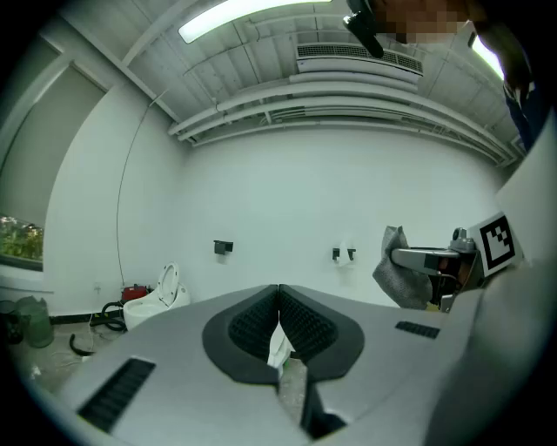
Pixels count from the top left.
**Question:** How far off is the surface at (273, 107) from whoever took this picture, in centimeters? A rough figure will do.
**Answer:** About 127 cm from the camera.

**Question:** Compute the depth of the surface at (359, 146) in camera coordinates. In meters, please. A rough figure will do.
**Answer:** Looks like 1.32 m.

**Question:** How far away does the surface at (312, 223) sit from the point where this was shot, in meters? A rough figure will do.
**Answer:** Roughly 1.29 m from the viewpoint.

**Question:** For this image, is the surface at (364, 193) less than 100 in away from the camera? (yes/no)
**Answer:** yes

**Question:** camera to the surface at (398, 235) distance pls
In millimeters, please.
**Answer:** About 181 mm.

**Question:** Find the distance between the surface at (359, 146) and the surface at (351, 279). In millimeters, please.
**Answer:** Roughly 1499 mm in a straight line.

